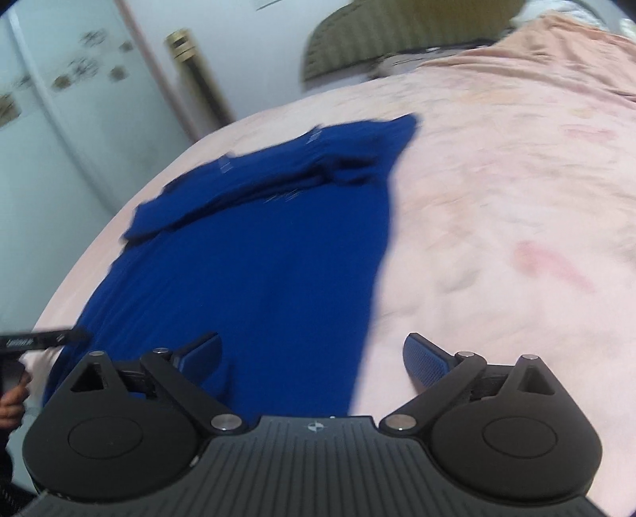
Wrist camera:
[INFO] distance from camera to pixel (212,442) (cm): 4.8
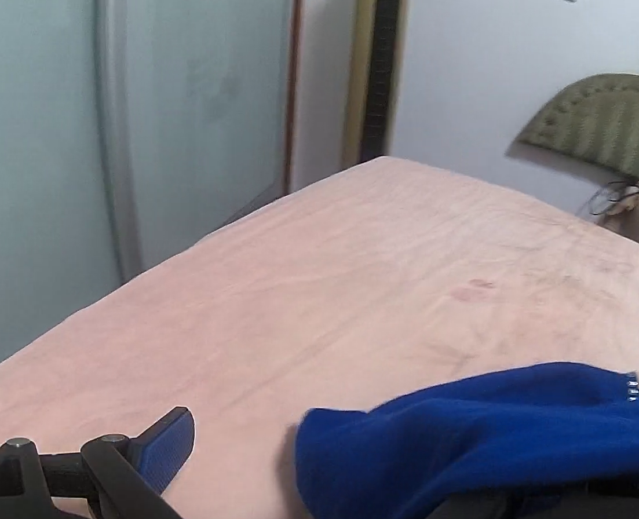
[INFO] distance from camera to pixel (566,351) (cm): 28.8
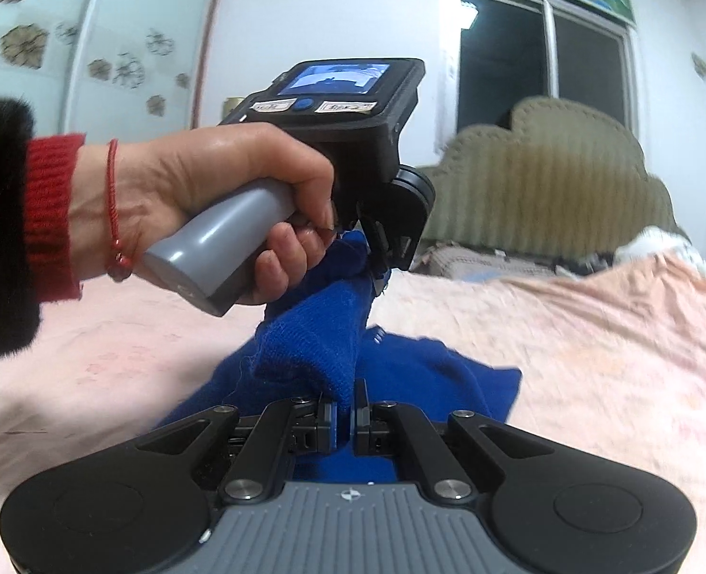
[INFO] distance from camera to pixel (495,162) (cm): 140.6
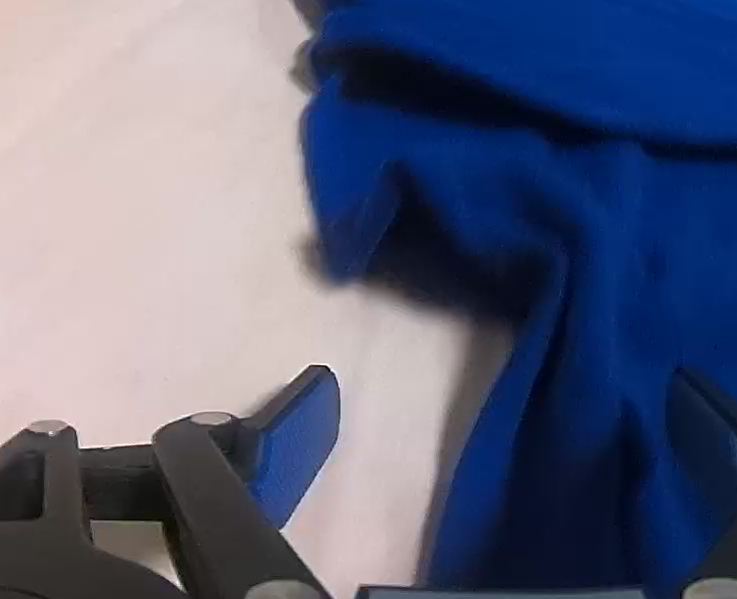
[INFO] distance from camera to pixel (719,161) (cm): 25.7
